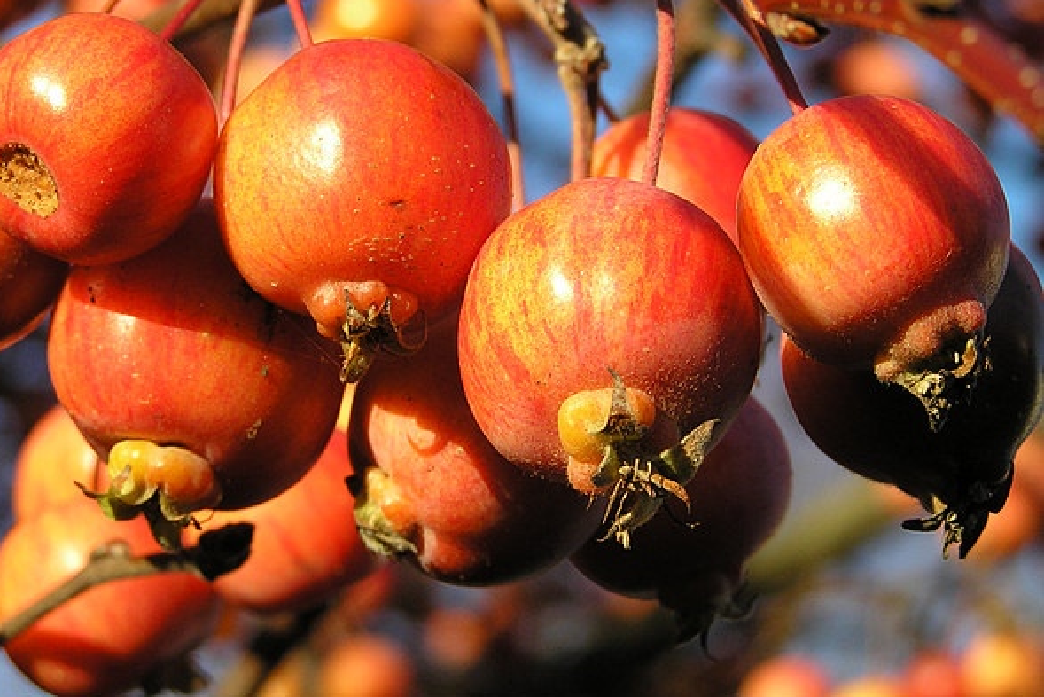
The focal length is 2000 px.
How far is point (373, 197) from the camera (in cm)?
18.5
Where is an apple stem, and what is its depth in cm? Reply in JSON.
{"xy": [660, 59], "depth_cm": 20.0}
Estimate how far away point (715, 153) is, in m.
0.217
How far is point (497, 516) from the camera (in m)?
0.204
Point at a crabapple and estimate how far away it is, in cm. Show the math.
Pixel: (608, 337)
Edge pixels: (605, 178), (626, 525)
Size in pixels = sqrt((626 - 605)^2 + (525 - 178)^2) = 348 px
Physical size ≈ 3.1 cm
Depth = focal length * physical size / size in pixels = 2000 * 3.1 / 348 = 17.8 cm
